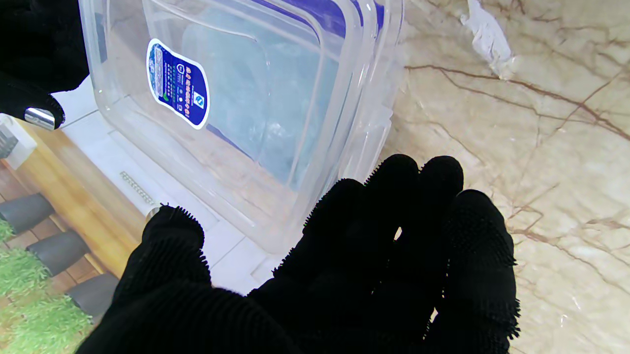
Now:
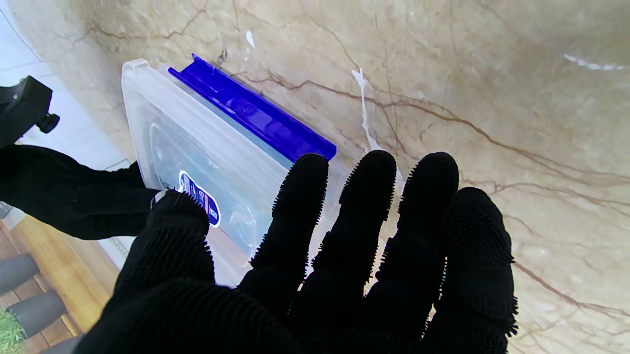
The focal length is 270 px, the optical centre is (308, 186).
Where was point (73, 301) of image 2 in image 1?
[94, 240]
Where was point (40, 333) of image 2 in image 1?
[65, 271]
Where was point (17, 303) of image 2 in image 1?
[36, 242]
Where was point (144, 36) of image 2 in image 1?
out of view
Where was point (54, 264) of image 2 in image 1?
[68, 204]
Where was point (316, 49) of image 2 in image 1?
out of view
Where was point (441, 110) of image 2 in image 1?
out of view
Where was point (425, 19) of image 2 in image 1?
out of view
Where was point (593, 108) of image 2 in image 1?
out of view
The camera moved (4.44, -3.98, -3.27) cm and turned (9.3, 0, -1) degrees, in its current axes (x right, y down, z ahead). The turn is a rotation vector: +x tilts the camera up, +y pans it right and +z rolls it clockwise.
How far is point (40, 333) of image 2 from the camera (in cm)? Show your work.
Match in image 1: (65, 271)
Lens distortion: too large to triangulate
Estimated depth ≈ 35.2 cm
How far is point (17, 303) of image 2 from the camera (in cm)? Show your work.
Match in image 1: (36, 242)
Lens distortion: too large to triangulate
Estimated depth ≈ 36.4 cm
